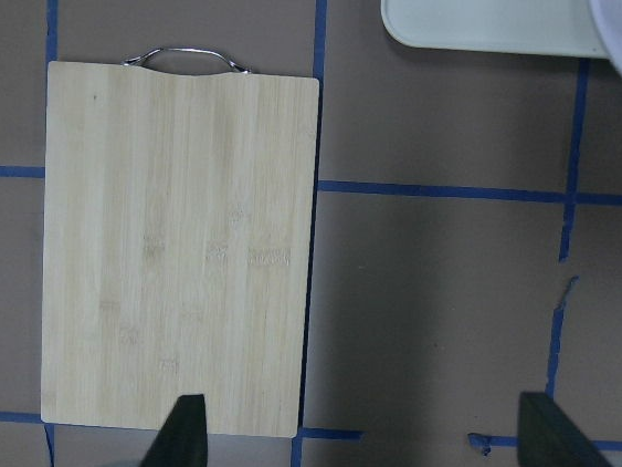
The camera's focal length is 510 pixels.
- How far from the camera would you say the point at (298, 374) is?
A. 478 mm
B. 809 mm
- A. 478 mm
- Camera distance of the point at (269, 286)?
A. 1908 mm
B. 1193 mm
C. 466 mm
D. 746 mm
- C. 466 mm
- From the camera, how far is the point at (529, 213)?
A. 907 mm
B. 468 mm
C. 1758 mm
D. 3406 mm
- B. 468 mm
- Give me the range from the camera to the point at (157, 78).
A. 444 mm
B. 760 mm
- A. 444 mm
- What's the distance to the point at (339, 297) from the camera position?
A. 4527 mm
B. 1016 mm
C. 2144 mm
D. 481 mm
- D. 481 mm
